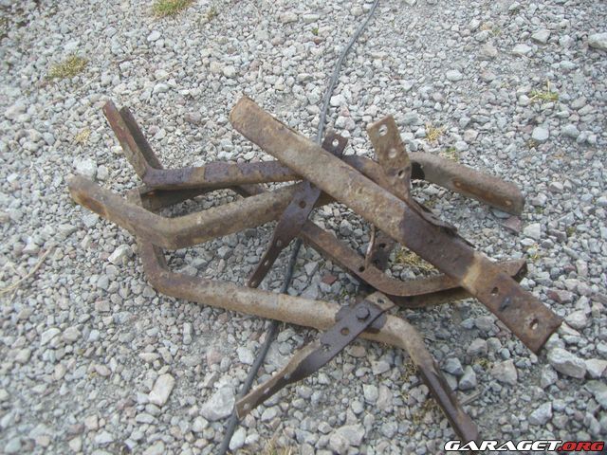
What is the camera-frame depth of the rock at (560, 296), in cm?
117.0
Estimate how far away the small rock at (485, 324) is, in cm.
117.2
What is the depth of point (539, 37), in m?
1.67
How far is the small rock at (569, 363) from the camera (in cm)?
108.0
